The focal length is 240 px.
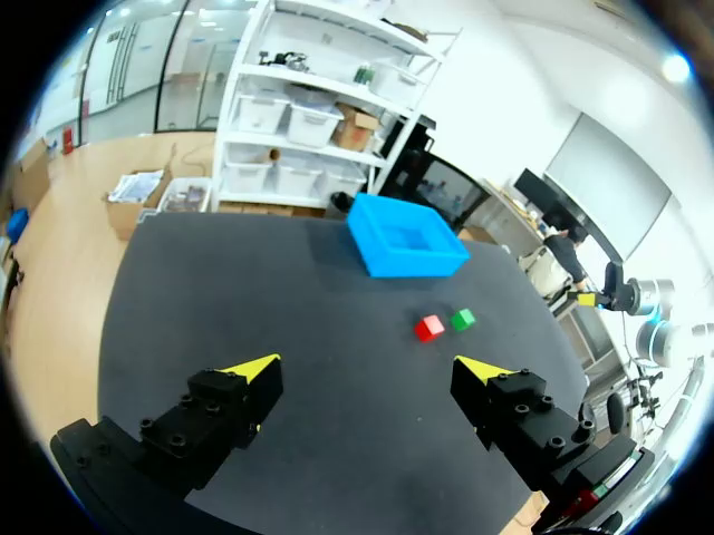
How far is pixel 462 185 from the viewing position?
1.143 meters

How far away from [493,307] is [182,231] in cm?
67.5

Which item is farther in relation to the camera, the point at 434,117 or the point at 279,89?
the point at 434,117

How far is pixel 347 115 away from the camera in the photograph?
1.215m

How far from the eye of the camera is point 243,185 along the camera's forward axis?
1257 mm

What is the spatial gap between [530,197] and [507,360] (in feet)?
10.100

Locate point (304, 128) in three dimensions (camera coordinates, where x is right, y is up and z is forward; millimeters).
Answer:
(-346, 791, 1085)

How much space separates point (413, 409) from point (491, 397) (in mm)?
249

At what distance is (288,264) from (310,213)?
142.5cm

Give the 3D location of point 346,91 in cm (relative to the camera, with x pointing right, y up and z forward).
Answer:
(-11.6, 101.7, 103.4)

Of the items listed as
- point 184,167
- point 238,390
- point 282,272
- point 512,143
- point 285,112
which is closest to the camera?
point 238,390

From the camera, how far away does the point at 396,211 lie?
52.2 centimetres

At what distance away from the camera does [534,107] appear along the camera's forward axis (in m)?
1.731

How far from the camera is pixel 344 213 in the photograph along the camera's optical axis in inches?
56.11

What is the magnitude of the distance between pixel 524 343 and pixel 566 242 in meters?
1.737

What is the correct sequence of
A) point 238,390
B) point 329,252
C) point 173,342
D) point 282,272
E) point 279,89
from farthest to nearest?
1. point 279,89
2. point 329,252
3. point 282,272
4. point 173,342
5. point 238,390

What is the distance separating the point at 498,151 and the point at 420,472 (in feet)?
9.803

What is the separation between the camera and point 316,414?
0.219 m

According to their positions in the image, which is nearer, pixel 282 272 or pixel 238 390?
pixel 238 390

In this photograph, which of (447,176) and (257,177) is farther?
(257,177)

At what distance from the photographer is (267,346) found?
248mm

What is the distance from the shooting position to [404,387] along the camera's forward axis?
0.289 metres

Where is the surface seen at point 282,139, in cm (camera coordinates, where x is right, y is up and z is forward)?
(-47.1, 74.4, 110.6)
